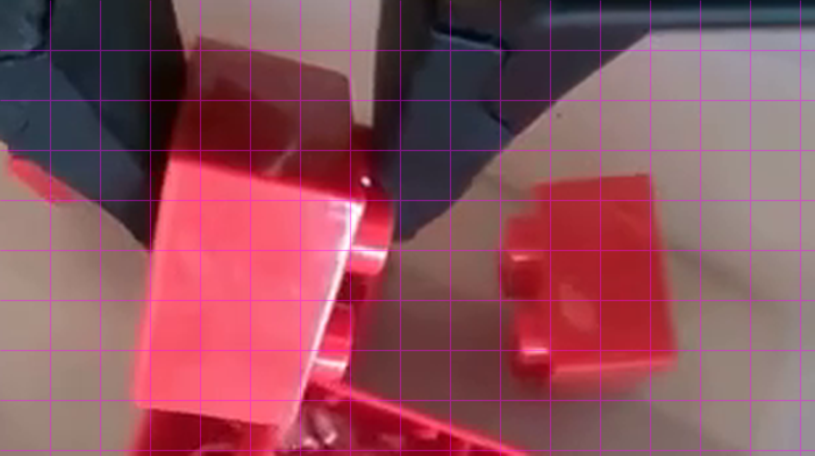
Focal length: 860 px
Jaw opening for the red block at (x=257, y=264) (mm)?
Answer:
23mm
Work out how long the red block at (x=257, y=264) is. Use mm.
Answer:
40mm
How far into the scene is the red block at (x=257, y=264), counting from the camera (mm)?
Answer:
86mm
